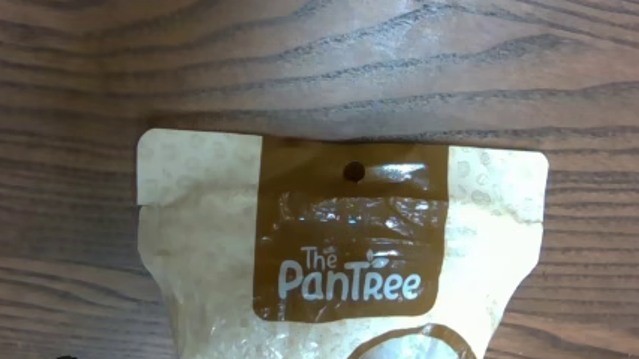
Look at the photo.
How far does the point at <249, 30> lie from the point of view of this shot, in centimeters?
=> It's 17.6cm away.
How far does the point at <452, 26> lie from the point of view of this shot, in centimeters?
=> It's 18.3cm away.
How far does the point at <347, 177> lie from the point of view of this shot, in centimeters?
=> It's 17.6cm away.
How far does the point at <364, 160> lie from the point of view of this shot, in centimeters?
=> It's 17.7cm away.
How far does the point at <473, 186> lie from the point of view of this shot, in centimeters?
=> It's 18.2cm away.
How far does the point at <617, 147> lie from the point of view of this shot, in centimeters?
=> It's 20.2cm away.
